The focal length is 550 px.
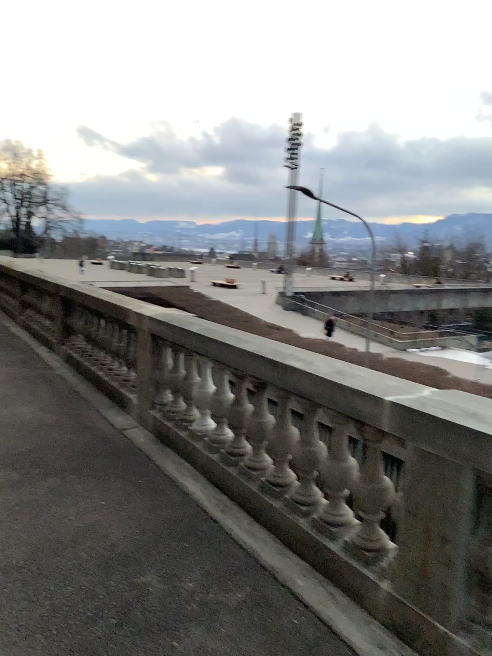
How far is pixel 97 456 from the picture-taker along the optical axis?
4230mm

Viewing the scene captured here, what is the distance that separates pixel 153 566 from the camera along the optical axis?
112 inches

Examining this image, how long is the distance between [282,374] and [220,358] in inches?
32.6

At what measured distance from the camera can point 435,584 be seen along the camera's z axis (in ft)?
7.38

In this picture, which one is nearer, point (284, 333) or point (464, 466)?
point (464, 466)

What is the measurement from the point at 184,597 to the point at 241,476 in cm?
112

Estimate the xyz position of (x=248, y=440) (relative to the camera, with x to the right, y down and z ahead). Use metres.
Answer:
(0.02, 0.82, 3.71)

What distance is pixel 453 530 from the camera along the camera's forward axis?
2.15 m

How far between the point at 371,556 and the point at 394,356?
1.05 metres

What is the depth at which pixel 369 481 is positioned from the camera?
8.82 feet

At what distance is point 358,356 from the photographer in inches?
121

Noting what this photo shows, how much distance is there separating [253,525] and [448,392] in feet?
5.04

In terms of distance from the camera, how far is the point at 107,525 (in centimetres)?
321

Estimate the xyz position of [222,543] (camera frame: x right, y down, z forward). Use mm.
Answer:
(-126, 1272, 3121)

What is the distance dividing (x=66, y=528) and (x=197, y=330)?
1.61m

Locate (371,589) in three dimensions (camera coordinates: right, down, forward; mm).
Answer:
(595, 1263, 2566)

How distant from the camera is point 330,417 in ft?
9.55

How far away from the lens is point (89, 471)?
155 inches

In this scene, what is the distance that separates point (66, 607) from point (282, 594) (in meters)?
1.02
